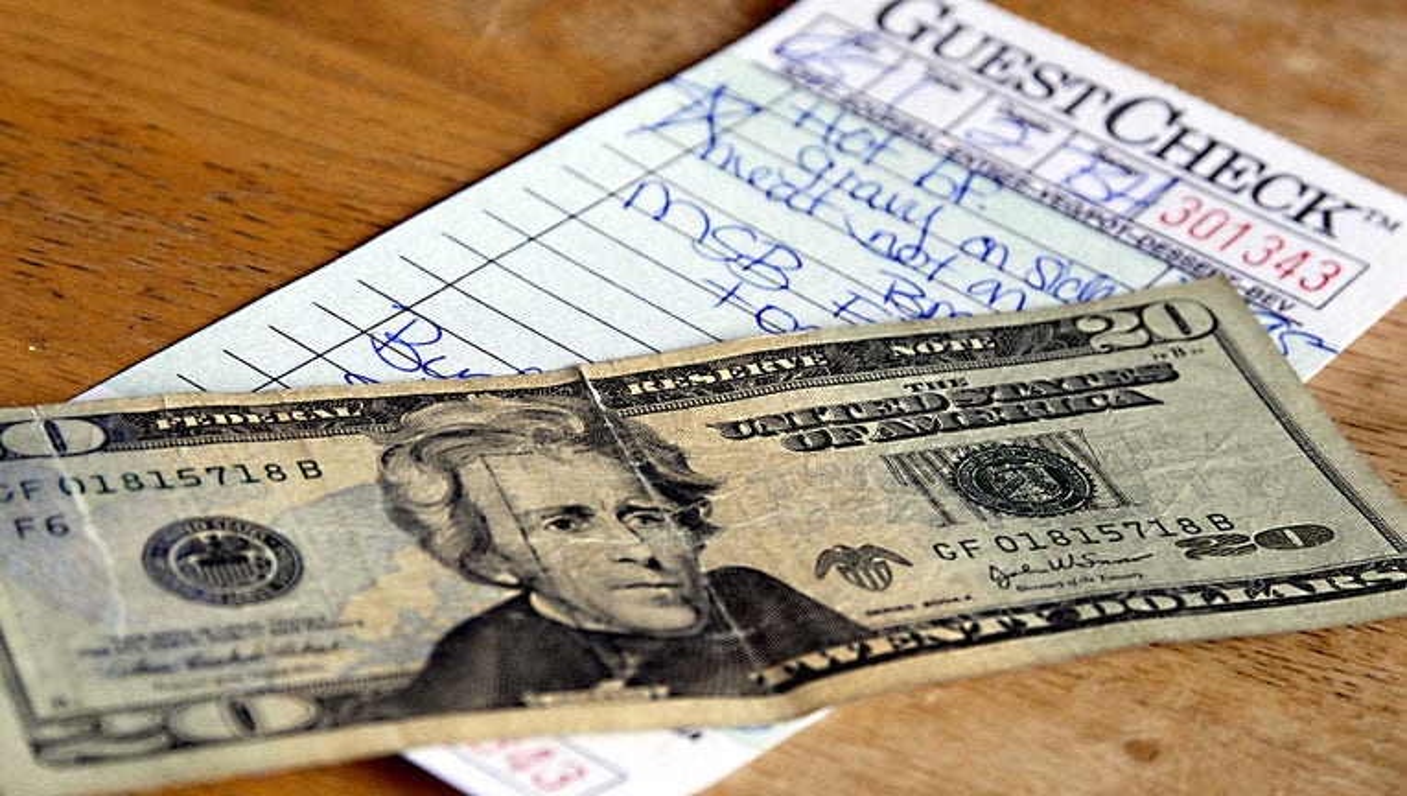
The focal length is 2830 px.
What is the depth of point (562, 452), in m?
0.357
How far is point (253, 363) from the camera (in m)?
0.370
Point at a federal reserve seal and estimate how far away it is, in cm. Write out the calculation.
Pixel: (221, 561)
Edge pixels: (142, 553), (301, 568)
Apparent span = √((301 − 142)² + (568 − 553)²) = 160 px
Actual span ≈ 1.9 cm
Distance from the camera = focal length × actual span / apparent span = 2830 × 1.9 / 160 = 33.6 cm
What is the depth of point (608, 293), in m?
0.397
